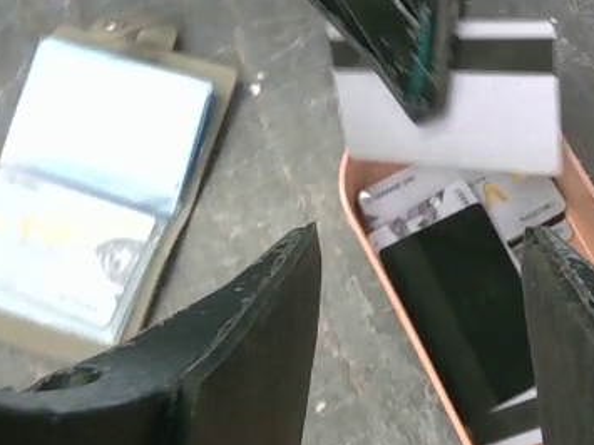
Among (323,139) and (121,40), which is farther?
(121,40)

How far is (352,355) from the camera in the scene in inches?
13.46

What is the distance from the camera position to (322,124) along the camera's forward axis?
1.222ft

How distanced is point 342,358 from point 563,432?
24.5 centimetres

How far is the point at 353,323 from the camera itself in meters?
0.34

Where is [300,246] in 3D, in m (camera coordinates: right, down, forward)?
(0.001, 0.004, 0.132)

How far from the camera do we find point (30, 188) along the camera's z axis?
0.38 metres

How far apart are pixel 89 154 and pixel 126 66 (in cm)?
4.7

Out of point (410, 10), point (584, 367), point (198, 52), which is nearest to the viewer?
point (584, 367)

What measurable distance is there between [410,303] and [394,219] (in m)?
0.04

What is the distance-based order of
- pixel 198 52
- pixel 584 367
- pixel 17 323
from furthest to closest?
pixel 198 52 → pixel 17 323 → pixel 584 367

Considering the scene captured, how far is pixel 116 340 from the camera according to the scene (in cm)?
35.6

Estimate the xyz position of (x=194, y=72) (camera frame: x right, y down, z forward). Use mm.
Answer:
(-51, -78, 382)

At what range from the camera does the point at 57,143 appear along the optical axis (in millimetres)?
381

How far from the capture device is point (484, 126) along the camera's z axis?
24.4 cm

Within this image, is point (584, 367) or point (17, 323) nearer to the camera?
point (584, 367)

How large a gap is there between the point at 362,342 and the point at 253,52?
0.533ft

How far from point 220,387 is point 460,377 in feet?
0.84

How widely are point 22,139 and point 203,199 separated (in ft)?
0.31

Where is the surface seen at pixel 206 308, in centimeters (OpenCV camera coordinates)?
(-1.2, 1.1, 10.3)

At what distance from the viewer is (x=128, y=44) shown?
1.318 ft

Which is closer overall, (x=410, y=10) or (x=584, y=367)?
(x=584, y=367)

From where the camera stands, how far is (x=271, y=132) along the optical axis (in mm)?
376
